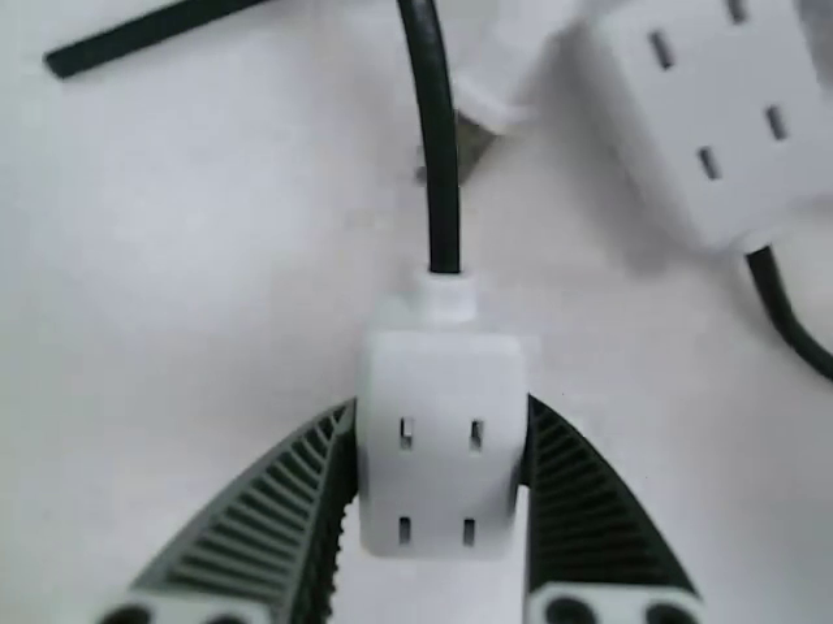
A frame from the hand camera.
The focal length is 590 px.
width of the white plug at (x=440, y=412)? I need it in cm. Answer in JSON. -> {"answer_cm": 3.0}
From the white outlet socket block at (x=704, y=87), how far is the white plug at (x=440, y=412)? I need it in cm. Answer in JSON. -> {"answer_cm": 6.8}
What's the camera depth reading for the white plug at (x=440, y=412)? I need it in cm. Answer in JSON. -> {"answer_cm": 10.3}
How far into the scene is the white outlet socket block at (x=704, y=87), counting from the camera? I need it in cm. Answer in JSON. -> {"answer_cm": 9.4}
